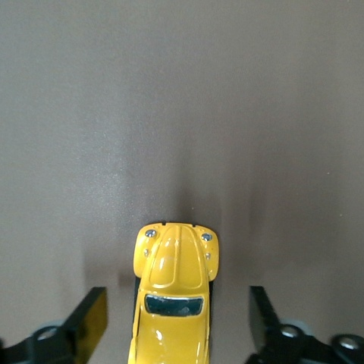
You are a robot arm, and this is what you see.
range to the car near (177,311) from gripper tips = 0.02 meters
